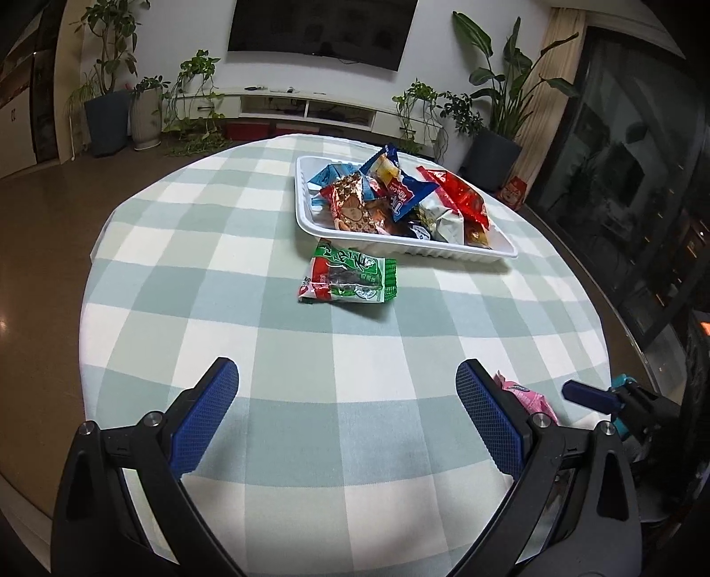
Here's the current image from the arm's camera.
Please identify which of the red packet @ (x=462, y=193) and pixel (x=384, y=422) is nearest the camera.
A. pixel (x=384, y=422) B. the red packet @ (x=462, y=193)
=> A
Please identify which of pixel (x=143, y=164) and the pink packet @ (x=528, y=395) is nearest the camera.
A. the pink packet @ (x=528, y=395) B. pixel (x=143, y=164)
=> A
Please identify which of pixel (x=348, y=319) and the white tray @ (x=400, y=247) is nearest the camera.
A. pixel (x=348, y=319) B. the white tray @ (x=400, y=247)
=> A
Please identify which of the silver-white packet @ (x=448, y=222) and pixel (x=259, y=118) is nearest the camera.
A. pixel (x=259, y=118) B. the silver-white packet @ (x=448, y=222)
=> B
Please identify which of pixel (x=528, y=123) and pixel (x=398, y=386) is nearest the camera.
A. pixel (x=528, y=123) B. pixel (x=398, y=386)
=> B
